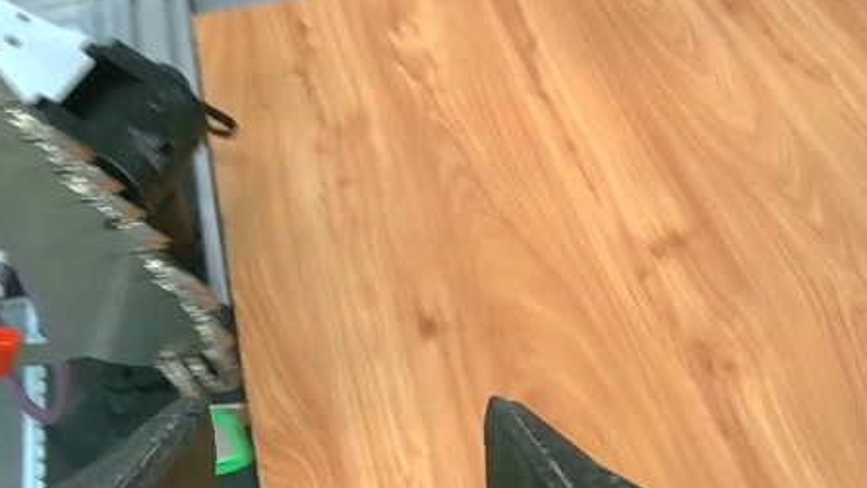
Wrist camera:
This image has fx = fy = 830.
How far does the hand have to reach forward to get level with the green tag at (237, 461)?
Options: 24.7cm | 15.2cm
-> 15.2cm
Operator check: the green tag at (237, 461) left or right of TCP?
Options: right | left
-> left
